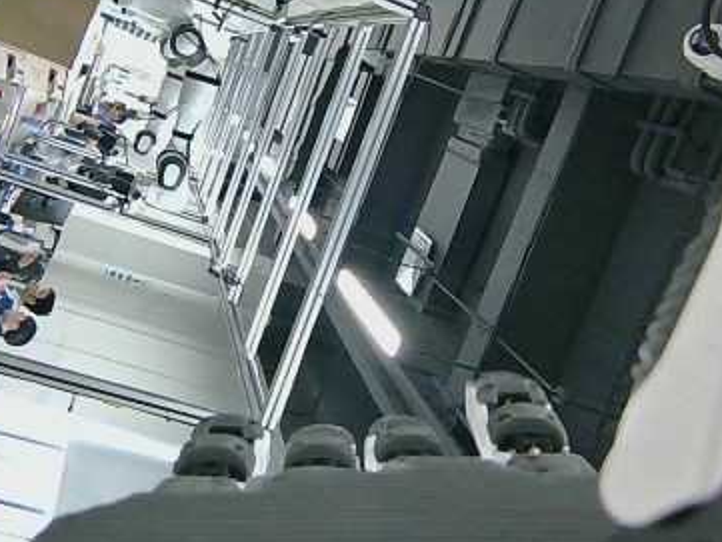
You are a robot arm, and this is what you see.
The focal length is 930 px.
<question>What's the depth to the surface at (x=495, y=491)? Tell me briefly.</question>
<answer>12.4 cm, roughly.</answer>
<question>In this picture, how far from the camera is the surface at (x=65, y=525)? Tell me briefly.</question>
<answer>I'd say 11.2 cm.</answer>
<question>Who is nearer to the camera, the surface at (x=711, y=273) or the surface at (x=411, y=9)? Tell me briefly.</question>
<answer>The surface at (x=711, y=273), by the look of it.</answer>
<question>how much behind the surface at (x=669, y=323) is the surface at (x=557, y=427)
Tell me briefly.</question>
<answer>7.9 cm farther.</answer>
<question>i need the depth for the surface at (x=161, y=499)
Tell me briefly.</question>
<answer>Roughly 11.7 cm.</answer>
